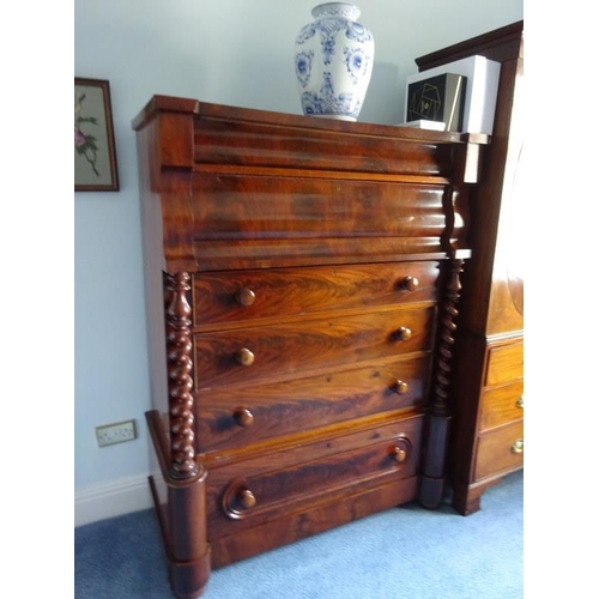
**How about the white box, does it exceed 0.52 meters across? Answer yes or no.**
No.

**What would a ruler say the wooden wardrobe is, lengthwise?**
1.98 meters.

**which is bigger between the drawer front at [314, 209] and the turned wooden column at [441, 395]**
The turned wooden column.

